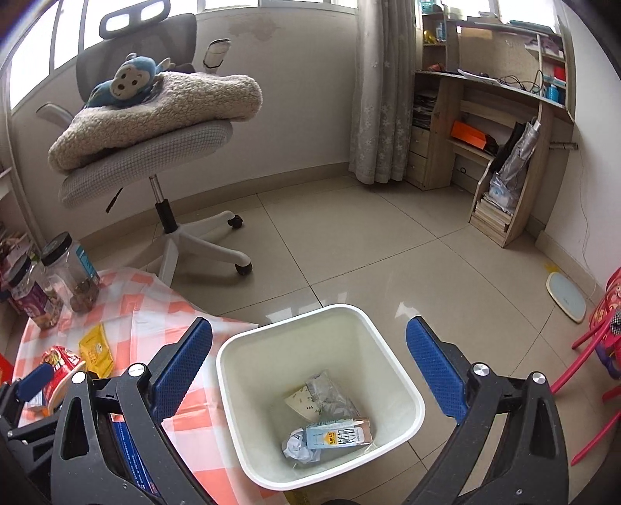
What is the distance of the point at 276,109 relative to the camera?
1.07 metres

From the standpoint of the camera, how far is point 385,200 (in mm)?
1175

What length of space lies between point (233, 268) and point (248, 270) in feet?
0.25

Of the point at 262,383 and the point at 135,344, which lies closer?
the point at 135,344

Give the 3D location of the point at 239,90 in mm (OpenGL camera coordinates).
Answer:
(-158, 364, -427)

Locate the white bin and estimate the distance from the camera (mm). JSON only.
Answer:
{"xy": [311, 350], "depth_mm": 363}

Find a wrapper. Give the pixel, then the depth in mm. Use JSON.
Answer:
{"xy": [326, 396], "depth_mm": 409}

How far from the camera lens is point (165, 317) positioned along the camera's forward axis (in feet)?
1.12

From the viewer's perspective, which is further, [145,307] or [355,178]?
[355,178]

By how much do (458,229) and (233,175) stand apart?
1.17 m

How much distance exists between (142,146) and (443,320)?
88.5cm

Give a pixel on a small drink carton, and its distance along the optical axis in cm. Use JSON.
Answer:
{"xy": [338, 433], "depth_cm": 34.5}

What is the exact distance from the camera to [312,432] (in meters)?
0.36

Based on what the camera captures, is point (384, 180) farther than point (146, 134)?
Yes

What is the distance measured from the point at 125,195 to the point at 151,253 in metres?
0.58

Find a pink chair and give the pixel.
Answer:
[598,342]

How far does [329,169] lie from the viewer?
1371mm

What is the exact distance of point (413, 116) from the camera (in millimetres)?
1096

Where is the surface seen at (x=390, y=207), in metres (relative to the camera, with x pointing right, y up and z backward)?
(0.393, 0.231, -1.121)

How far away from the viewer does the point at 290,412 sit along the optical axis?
0.42 m

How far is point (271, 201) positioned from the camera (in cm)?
119.6
